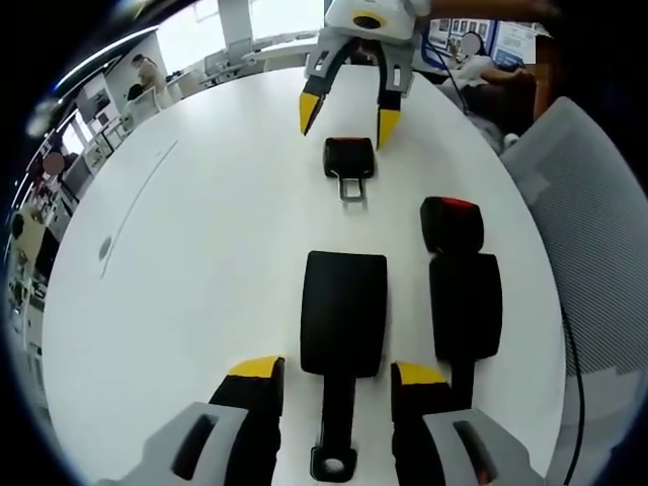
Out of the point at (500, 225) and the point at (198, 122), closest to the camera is the point at (500, 225).
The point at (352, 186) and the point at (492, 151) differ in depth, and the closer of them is the point at (352, 186).
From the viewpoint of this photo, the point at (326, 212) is 18.5 cm away.
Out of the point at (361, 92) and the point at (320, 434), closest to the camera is the point at (320, 434).
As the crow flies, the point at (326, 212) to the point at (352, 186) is 3.9 cm.
